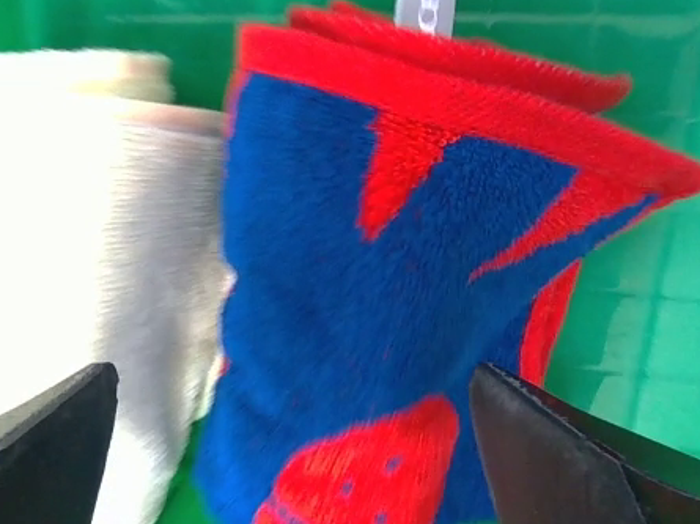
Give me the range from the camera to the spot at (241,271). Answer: 14.7 cm
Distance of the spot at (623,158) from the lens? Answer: 13.5 cm
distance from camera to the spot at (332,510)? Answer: 16.0 cm
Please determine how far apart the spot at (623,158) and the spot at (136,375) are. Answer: 12.6 cm
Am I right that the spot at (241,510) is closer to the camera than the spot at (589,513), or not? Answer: No
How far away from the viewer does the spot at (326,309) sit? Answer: 14.0 cm
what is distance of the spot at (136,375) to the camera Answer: 15.5 cm
